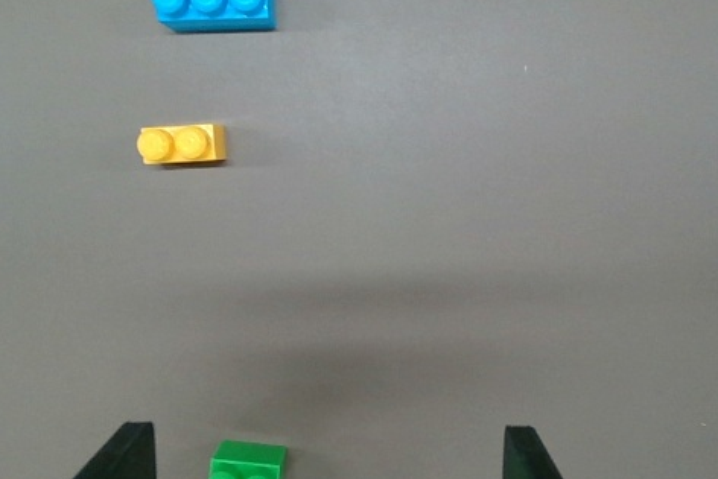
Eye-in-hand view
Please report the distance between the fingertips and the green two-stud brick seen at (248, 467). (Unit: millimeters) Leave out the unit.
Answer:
409
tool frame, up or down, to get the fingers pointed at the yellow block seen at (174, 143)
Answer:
up
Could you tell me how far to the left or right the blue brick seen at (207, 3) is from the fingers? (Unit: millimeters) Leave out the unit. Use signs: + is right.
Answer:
-122
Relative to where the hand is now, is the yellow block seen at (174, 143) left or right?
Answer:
left
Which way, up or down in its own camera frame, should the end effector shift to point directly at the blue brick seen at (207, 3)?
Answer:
up
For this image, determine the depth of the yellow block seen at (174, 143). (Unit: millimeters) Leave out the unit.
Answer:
493
